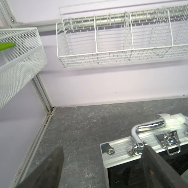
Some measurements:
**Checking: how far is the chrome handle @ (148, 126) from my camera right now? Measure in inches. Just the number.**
6.8

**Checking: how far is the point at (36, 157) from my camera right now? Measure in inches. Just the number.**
16.5

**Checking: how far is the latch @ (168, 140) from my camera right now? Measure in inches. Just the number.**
6.1

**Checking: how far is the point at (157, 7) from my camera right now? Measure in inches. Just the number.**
14.4

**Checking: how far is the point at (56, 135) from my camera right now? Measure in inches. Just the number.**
18.9

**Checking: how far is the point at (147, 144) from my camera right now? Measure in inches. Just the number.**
6.3

